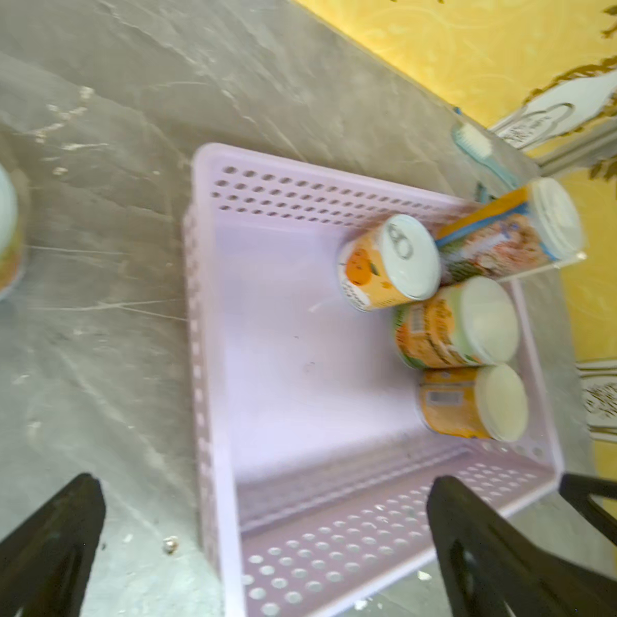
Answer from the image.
Prompt: Say whether the arm needs to shift left or right to align with the basket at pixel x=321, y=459.
Response: right

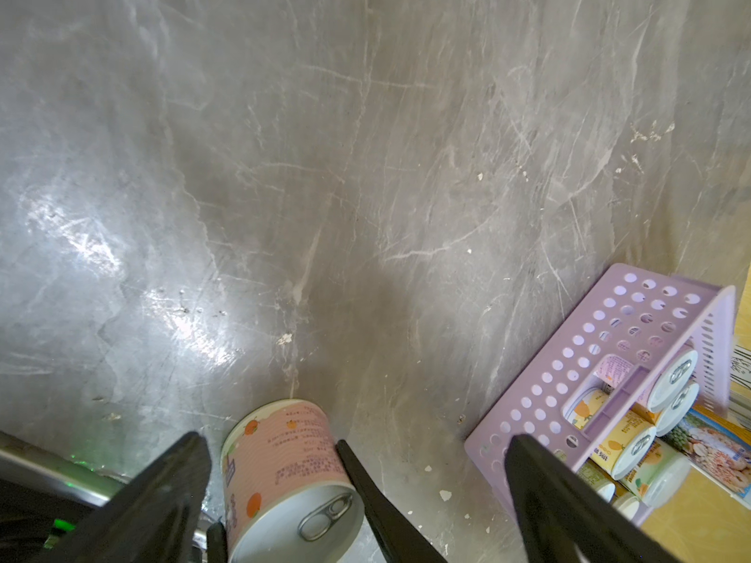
Prompt: Say whether the arm needs to shift left or right to align with the pink-labelled can at pixel x=292, y=497.
Response: left

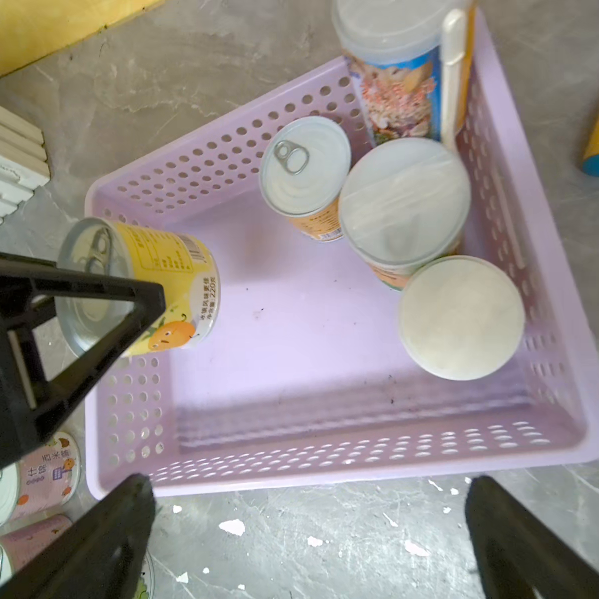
Prompt: Say whether the arm needs to shift left or right to align with the yellow can at pixel x=168, y=258.
Response: left

